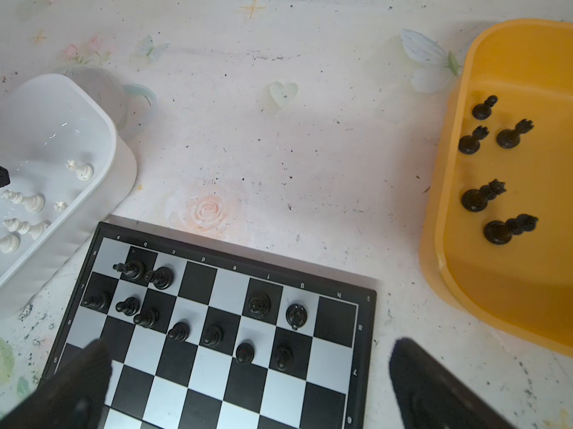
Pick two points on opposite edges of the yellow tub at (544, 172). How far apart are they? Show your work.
Physical size ~ 24.6 cm
Edges: (544, 20), (544, 347)
Apparent size = 347 - 20 = 327 px
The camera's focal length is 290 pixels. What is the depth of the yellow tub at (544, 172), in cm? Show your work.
Depth = focal length * physical size / apparent size = 290 * 24.6 / 327 = 21.8 cm
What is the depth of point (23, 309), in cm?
30.9
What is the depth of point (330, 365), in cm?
23.5
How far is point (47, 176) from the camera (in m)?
0.354
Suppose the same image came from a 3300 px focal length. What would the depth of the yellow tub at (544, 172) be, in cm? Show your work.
Depth = focal length * physical size / apparent size = 3300 * 24.6 / 327 = 248.3 cm
